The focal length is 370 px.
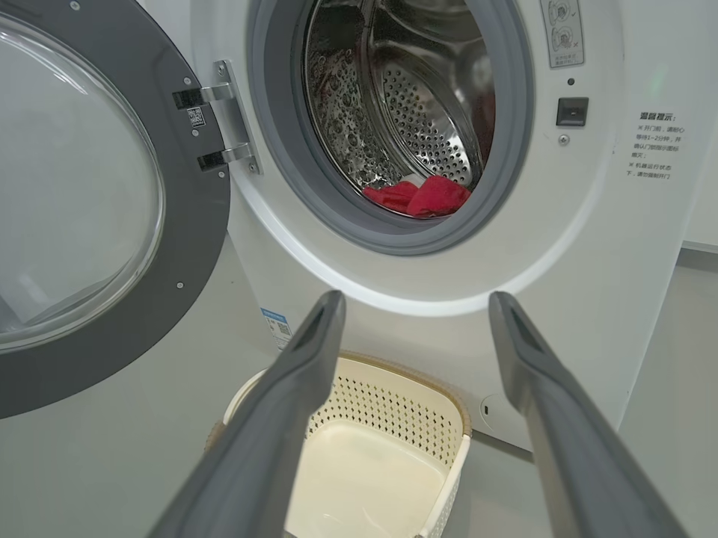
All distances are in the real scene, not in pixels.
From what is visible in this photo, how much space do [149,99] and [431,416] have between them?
475 mm

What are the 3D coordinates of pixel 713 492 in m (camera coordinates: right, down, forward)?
(0.444, 0.281, 0.382)

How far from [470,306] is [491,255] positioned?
0.064 metres

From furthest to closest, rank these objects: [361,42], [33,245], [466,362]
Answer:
1. [361,42]
2. [466,362]
3. [33,245]

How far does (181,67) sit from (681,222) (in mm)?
482

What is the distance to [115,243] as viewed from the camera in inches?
15.67

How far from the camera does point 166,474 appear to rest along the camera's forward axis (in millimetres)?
558

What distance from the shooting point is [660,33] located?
0.204 metres

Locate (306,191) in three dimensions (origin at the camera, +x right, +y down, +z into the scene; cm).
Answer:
(-6.3, -9.5, 47.0)

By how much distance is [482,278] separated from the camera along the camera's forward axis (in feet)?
1.244

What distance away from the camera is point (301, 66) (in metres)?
0.463

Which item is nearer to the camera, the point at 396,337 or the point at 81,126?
the point at 81,126

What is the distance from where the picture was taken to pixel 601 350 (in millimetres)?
324

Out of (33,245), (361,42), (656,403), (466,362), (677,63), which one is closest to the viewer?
(677,63)

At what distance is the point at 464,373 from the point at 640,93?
1.085 ft

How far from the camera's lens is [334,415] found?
56.7 centimetres

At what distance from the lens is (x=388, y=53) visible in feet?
2.275

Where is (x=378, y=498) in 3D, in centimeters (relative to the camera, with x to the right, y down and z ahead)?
(2.4, 30.2, 46.5)

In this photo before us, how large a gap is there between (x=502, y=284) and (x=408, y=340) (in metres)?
0.151

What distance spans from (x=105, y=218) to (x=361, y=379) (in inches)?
13.72

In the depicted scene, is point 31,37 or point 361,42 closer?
point 31,37

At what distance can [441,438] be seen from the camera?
465mm

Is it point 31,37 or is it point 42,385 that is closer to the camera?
point 31,37
